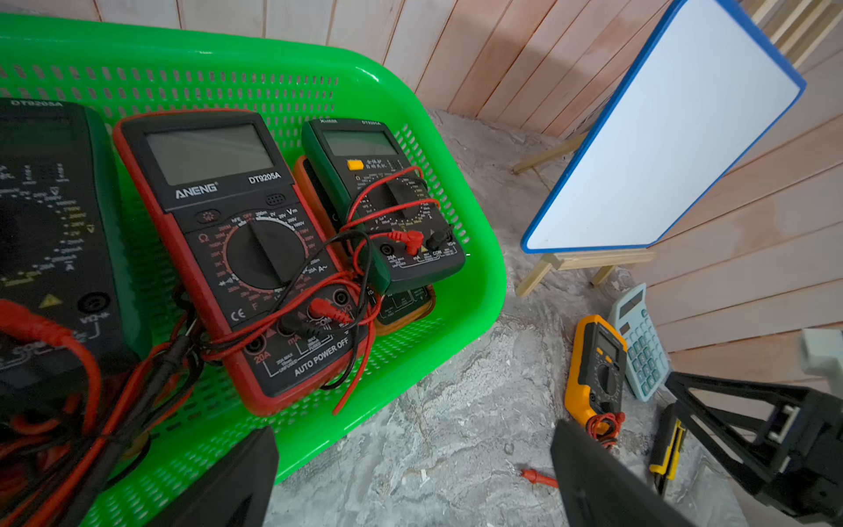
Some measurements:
**Should a hand pushing the orange-cased black-faced multimeter located at 598,361 toward the gripper rest on its right side, camera's view?**
Yes

**If I exchange the positions of the red multimeter located at 238,227 and the orange-cased black-faced multimeter located at 598,361, which way does the orange-cased black-faced multimeter located at 598,361 travel in this photo, right or left?**
Left

**If the rule is 'grab the red multimeter located at 238,227 unless it is closer to the camera than the orange-cased black-faced multimeter located at 598,361', should the red multimeter located at 238,227 be grabbed?**
No

**If the red multimeter located at 238,227 slid straight away from the gripper, which way would it move across this image, right or left?**
Left

